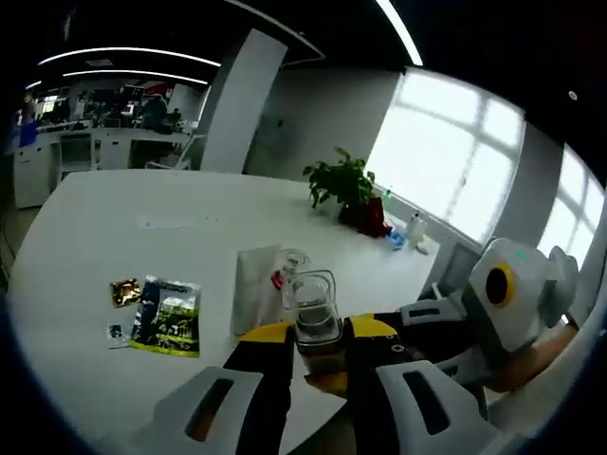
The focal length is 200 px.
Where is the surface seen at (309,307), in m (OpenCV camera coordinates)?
(0.001, 0.037, 0.089)

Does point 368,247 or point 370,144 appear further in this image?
point 370,144

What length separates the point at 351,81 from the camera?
93.26 inches

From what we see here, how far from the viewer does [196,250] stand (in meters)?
0.437

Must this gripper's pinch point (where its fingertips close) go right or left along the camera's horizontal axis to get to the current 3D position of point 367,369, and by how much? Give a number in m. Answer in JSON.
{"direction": "right", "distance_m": 0.024}

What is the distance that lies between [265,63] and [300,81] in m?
0.918

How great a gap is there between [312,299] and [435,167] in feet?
8.062

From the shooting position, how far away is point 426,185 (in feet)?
6.623

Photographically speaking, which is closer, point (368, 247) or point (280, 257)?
point (280, 257)

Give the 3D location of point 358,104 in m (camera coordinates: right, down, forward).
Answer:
(0.710, -1.714, 2.368)

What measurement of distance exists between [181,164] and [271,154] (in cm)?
210.3

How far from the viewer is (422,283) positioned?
70.3 cm

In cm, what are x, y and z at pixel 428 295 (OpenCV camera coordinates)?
(82.8, 46.7, 115.3)

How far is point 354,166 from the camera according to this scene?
99.4 cm

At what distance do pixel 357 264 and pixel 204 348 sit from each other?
0.547 metres

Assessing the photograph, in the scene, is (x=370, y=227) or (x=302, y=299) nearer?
(x=302, y=299)

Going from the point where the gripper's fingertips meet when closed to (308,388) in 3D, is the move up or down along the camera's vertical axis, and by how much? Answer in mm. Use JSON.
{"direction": "down", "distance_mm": 198}

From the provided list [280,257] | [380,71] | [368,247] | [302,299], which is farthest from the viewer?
[380,71]

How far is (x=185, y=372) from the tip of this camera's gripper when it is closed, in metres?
0.237

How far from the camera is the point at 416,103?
192.5 centimetres

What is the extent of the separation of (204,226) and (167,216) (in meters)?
0.129

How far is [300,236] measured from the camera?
2.344 ft

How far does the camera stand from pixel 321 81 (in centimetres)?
267.0

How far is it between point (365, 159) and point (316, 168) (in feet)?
5.462

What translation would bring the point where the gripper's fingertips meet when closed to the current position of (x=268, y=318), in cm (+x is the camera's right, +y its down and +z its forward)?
(-5.8, 8.9, 16.1)

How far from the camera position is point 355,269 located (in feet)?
2.084

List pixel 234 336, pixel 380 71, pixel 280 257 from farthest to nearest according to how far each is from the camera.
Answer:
pixel 380 71 > pixel 234 336 > pixel 280 257
